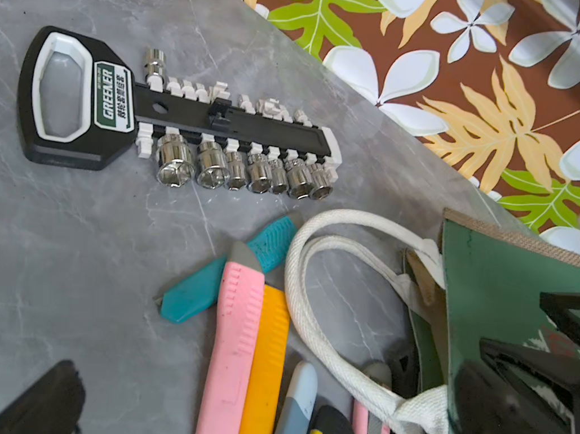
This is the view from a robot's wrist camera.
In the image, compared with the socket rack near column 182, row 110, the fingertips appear lower.
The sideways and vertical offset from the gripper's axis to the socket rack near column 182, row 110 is 0.077 meters to the left and 0.025 meters down.
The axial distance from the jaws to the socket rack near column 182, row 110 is 0.277 meters.
